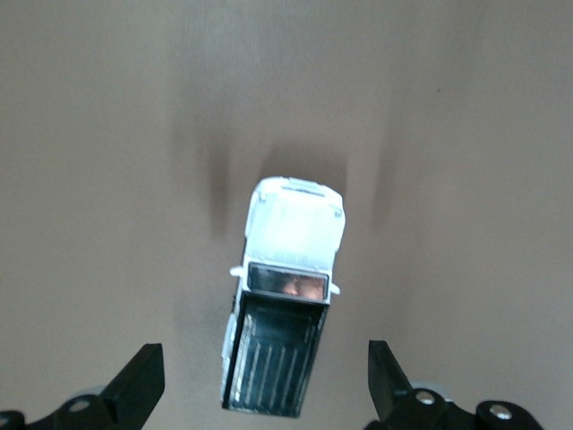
Which is the more faraway one, the point at (201, 322) or the point at (328, 201)?

the point at (201, 322)

What's the camera depth reading for the point at (346, 349)?

about 23.1 cm

How far would I have to move to get from the point at (534, 294) to the point at (199, 19) in a straight line?

about 26.1 cm

Compared with the point at (441, 256), is the point at (199, 19) farther from the camera?

no

depth of the point at (534, 294)

about 22.7 cm

